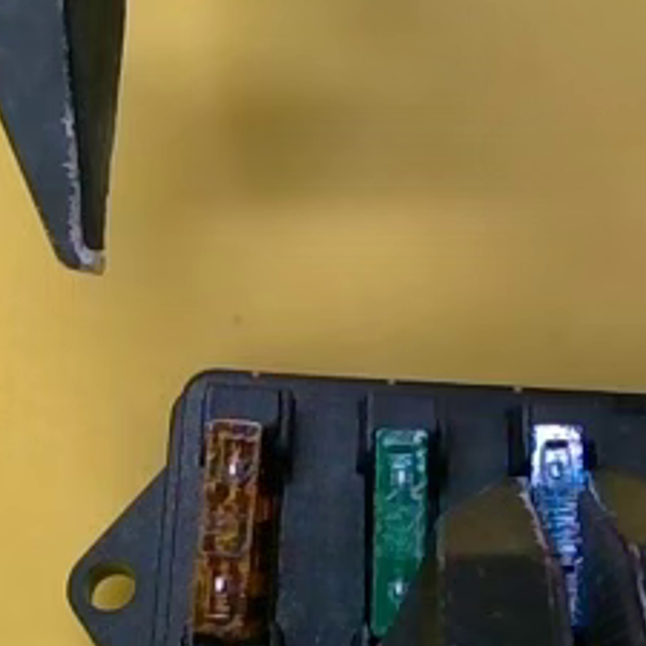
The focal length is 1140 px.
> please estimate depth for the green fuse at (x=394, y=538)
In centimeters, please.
11.2 cm
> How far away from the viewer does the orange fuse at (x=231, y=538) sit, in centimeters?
10.9 cm
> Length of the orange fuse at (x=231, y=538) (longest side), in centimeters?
2.2 cm
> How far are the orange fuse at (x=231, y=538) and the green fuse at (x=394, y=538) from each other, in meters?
0.016 m
